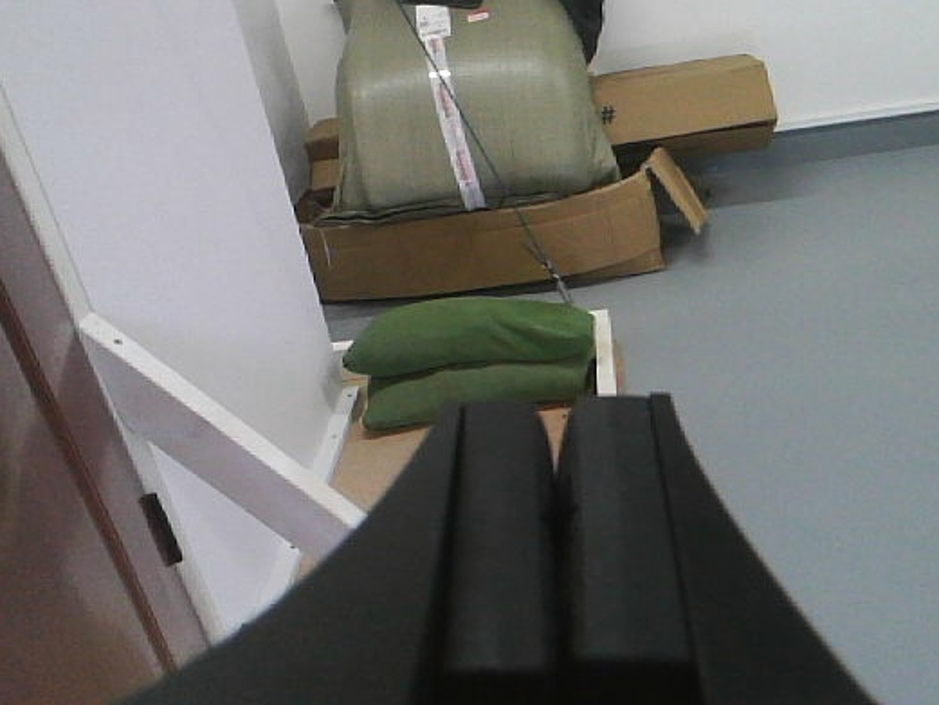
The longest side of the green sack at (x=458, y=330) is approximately 0.45 m.
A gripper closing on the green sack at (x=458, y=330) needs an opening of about 0.12 m.
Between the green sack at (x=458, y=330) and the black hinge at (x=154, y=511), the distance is 0.66 m.
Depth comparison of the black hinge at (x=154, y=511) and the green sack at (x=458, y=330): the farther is the green sack.
